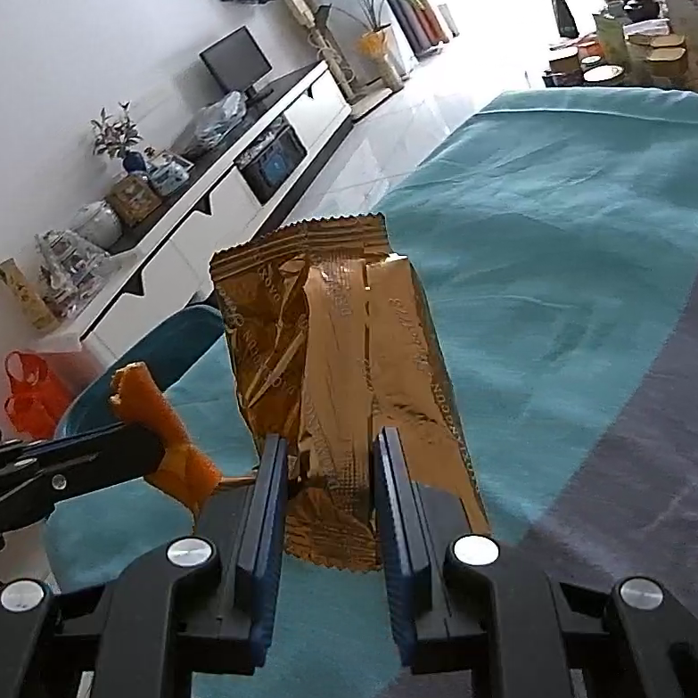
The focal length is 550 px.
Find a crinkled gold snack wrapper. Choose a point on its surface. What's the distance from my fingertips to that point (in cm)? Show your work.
Where the fingertips would meet: pixel (331, 468), depth ≈ 12.9 cm
Crinkled gold snack wrapper: pixel (334, 352), depth ≈ 14.0 cm
Ahead = object depth − fingertip depth = 14.0 − 12.9 = 1.1 cm
Right of the fingertips ≈ 0.1 cm
Down from the fingertips ≈ -2.7 cm
Total distance = √(ahead² + right² + down²) = √(1.1² + 0.1² + (-2.7)²) = 2.9 cm
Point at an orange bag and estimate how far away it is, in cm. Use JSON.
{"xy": [37, 400], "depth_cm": 146.6}
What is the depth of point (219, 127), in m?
2.26
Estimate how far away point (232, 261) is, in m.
0.17
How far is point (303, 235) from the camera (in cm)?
16.3
